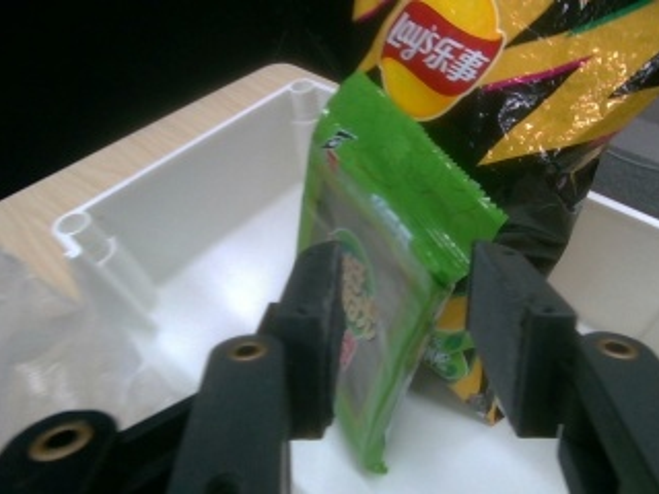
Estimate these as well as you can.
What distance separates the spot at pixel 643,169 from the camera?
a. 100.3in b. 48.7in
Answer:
b
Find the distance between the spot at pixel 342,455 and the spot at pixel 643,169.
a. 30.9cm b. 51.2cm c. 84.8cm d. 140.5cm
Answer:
d
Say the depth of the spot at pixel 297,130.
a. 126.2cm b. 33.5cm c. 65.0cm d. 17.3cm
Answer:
b
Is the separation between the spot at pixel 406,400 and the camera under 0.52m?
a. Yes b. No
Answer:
a
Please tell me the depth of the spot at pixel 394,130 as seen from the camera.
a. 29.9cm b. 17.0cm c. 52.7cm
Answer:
b
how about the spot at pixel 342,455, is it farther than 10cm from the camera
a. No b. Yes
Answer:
b
